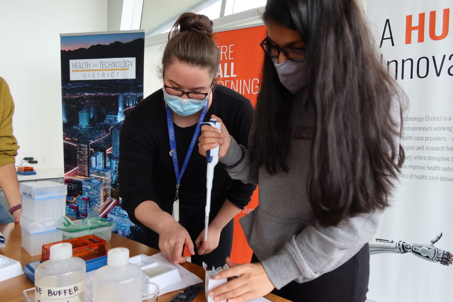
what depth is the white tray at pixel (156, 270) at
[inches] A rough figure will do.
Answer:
42 inches
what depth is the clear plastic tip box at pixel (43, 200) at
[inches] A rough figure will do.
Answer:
47 inches
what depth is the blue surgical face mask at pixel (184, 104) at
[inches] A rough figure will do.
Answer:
50 inches
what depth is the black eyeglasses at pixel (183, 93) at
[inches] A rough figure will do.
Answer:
49 inches
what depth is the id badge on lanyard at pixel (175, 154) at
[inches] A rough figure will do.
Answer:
54 inches
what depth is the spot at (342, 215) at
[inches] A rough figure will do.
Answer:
34 inches
